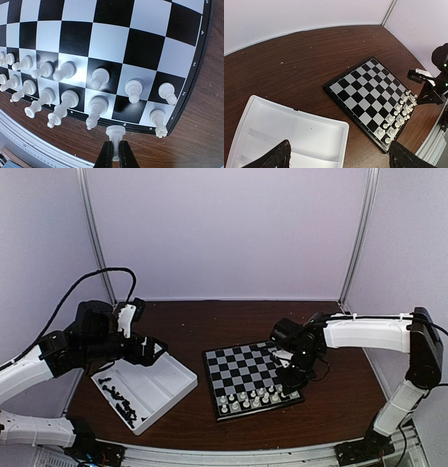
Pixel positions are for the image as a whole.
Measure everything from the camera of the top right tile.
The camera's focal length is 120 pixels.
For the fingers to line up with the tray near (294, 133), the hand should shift 4.8 inches to the left.
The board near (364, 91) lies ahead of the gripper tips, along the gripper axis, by 11.2 inches.
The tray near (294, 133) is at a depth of 11.0 inches.
